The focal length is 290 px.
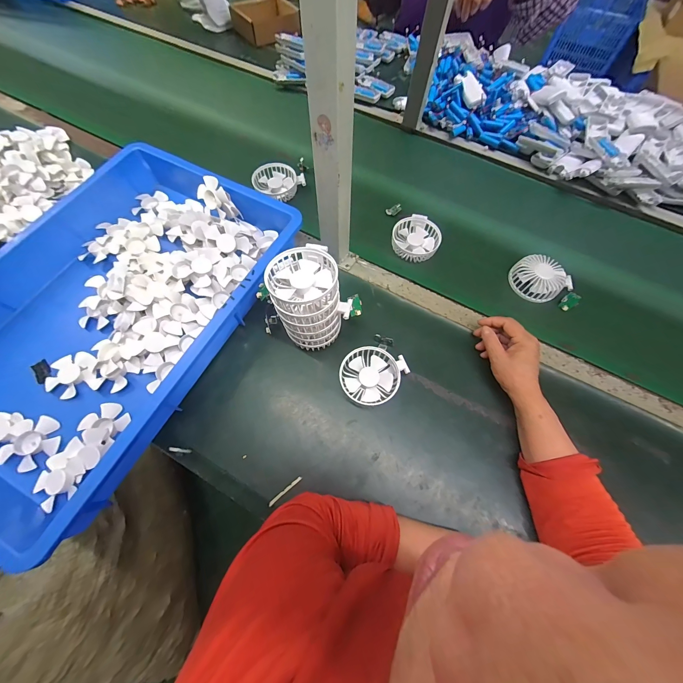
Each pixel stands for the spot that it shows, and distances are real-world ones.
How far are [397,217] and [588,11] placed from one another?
2.04 metres

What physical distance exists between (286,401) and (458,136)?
69.6 cm

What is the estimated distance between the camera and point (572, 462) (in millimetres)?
374

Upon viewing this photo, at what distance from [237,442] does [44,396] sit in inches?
11.50

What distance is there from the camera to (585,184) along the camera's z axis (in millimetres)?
612

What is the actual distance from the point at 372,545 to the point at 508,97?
3.012ft

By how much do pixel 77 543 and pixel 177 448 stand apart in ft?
1.64

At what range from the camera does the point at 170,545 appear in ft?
2.58

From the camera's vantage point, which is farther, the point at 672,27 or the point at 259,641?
the point at 672,27

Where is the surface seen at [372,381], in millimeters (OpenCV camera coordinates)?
(48, 60, 439)

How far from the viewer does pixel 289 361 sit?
46.8cm

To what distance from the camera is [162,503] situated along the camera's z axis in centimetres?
81.0

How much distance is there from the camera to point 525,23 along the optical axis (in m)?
0.66

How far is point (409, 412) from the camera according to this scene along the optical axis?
44.3 centimetres

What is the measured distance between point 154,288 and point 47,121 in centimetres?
57.2

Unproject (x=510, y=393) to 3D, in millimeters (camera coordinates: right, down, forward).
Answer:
(246, 76, 420)

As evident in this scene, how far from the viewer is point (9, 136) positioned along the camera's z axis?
583mm

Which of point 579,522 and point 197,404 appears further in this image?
point 197,404

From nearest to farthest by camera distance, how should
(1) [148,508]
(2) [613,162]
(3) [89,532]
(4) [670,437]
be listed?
(4) [670,437]
(2) [613,162]
(3) [89,532]
(1) [148,508]

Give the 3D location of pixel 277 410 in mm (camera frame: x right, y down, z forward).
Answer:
(-98, 105, 445)

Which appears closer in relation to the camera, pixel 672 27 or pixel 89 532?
pixel 89 532

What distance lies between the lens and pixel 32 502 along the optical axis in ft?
1.24

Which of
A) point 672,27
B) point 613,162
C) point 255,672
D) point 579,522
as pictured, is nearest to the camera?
point 255,672
